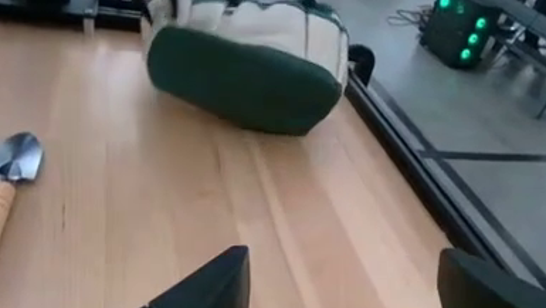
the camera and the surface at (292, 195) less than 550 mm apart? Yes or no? Yes.
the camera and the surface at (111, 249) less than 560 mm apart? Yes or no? Yes.
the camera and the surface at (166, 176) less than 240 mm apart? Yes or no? No.
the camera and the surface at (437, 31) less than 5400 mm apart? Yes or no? Yes.
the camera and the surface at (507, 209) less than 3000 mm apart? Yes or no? Yes.
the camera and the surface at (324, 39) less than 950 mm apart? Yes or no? Yes.
